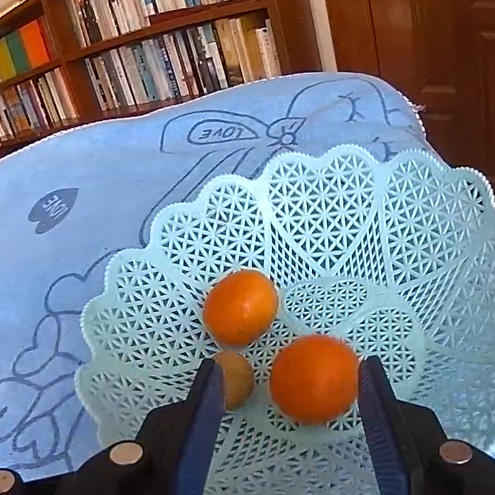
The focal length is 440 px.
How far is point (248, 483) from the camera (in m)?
0.150
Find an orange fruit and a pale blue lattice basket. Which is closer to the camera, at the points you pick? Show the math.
Orange fruit: pixel (315, 367), depth ≈ 16.8 cm
Pale blue lattice basket: pixel (399, 258), depth ≈ 24.2 cm
Depths: 16.8 < 24.2
Closer to the camera: orange fruit
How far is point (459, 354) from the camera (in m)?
0.186
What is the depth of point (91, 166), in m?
0.457
